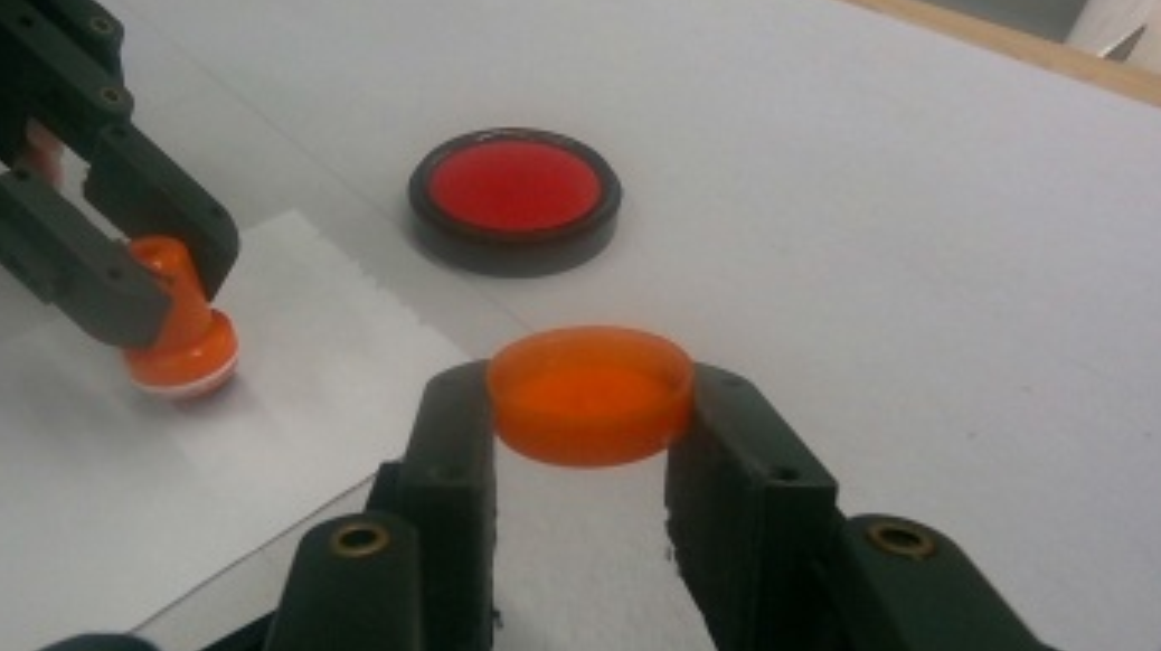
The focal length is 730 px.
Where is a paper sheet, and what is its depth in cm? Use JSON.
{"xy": [38, 501], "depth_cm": 16.5}
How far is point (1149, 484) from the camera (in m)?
0.17
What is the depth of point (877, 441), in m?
0.18
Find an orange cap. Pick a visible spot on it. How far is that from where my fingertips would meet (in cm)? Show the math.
Where the fingertips would meet: at (576, 437), depth: about 11.2 cm
Orange cap: at (186, 364), depth: about 16.8 cm
Forward = object depth - fingertip depth = 16.8 - 11.2 = 5.6 cm
Right of the fingertips: about -8.6 cm
Down from the fingertips: about -1.3 cm
Total distance = sqrt(forward^2 + right^2 + down^2) = sqrt(5.6^2 + (-8.6)^2 + (-1.3)^2) = 10.3 cm
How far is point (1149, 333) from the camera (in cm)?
21.0
